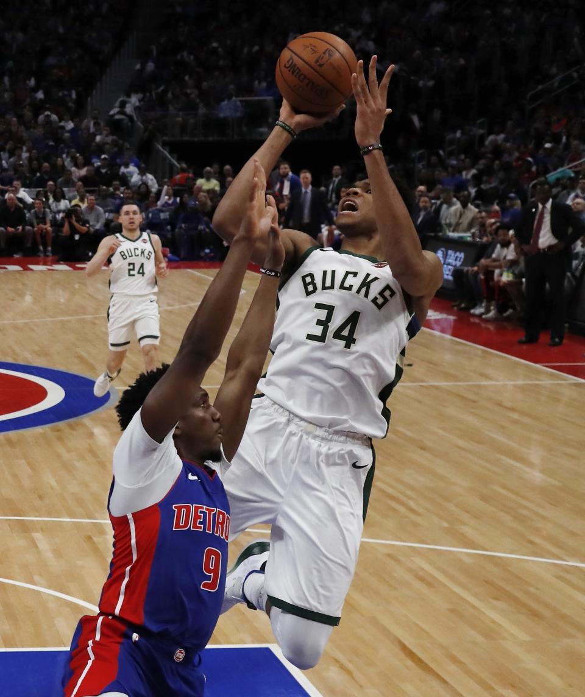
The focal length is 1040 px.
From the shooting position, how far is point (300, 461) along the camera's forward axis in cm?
430

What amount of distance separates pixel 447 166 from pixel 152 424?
2107 cm

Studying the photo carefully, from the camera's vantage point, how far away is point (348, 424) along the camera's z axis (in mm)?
4293

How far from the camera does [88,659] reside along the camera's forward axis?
303 centimetres

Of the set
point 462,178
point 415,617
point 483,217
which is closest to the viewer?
point 415,617

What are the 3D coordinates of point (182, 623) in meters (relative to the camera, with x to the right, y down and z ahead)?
(-0.34, 0.84, 3.16)

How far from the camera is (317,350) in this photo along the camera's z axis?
4312mm

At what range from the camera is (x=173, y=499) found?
126 inches

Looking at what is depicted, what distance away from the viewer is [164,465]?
3.13 meters

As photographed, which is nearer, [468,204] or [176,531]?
[176,531]

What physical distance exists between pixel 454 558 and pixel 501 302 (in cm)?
932

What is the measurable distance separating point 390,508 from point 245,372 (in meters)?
3.44

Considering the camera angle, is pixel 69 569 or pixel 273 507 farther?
pixel 69 569

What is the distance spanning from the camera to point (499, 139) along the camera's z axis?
77.9 ft

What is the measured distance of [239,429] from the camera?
381 centimetres

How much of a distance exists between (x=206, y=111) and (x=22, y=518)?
1945cm

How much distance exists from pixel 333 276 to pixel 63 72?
24833 mm

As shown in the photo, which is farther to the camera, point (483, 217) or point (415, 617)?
point (483, 217)

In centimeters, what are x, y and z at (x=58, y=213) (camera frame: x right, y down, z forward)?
(-486, -280, 2150)

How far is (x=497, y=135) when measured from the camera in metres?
24.0

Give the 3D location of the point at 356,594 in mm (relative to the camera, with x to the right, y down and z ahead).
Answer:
(354, 1358, 5711)

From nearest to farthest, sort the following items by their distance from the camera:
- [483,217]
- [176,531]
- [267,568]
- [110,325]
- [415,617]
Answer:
[176,531], [267,568], [415,617], [110,325], [483,217]

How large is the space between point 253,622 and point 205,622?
7.22 feet
